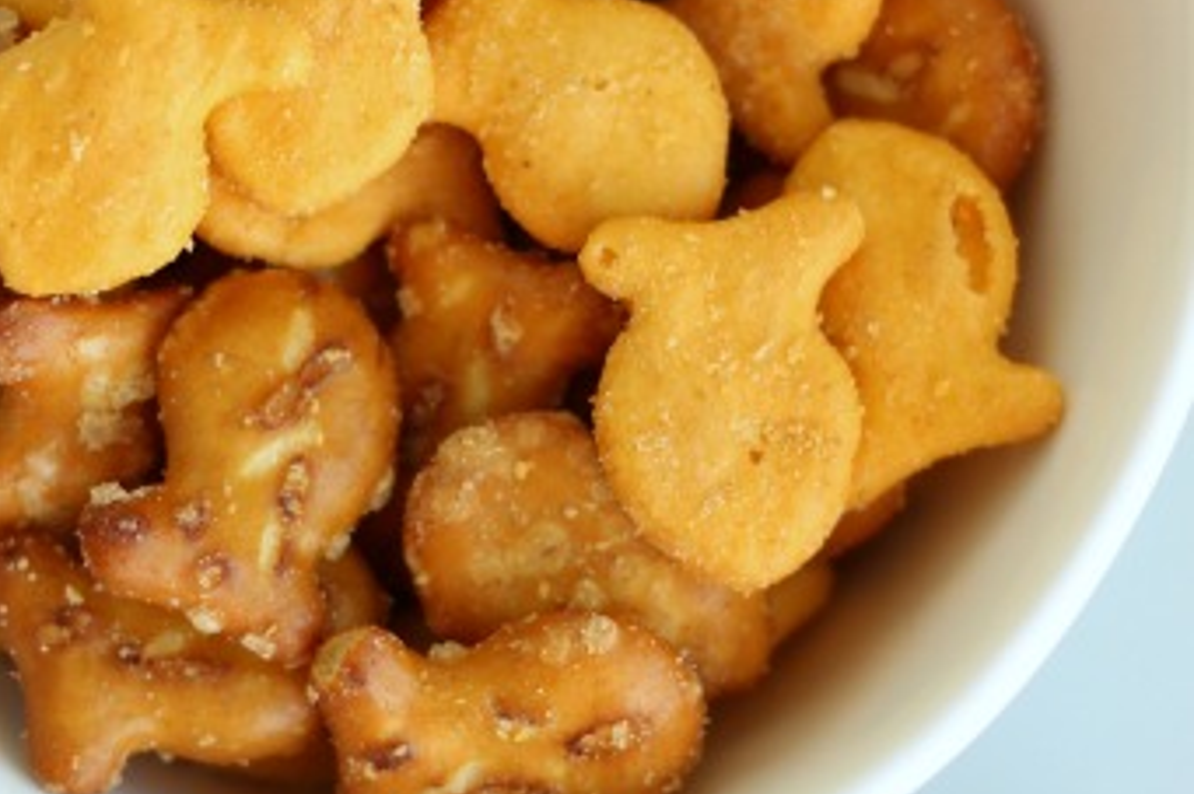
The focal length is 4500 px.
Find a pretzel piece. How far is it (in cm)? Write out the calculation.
Pixel: (253, 463)
Edges: (201, 631), (316, 278)
Size in the image = sqrt((316 - 201)^2 + (631 - 278)^2) = 371 px
True size ≈ 1.9 cm
Depth = focal length * true size / size in the image = 4500 * 1.9 / 371 = 23.0 cm
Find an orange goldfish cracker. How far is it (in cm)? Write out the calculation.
Pixel: (730, 386)
Edges: (723, 218), (744, 592)
Size in the image = sqrt((744 - 723)^2 + (592 - 218)^2) = 375 px
True size ≈ 2.0 cm
Depth = focal length * true size / size in the image = 4500 * 2.0 / 375 = 24.0 cm
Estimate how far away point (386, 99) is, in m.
0.232
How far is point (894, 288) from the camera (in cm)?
23.9
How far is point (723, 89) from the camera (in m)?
0.244
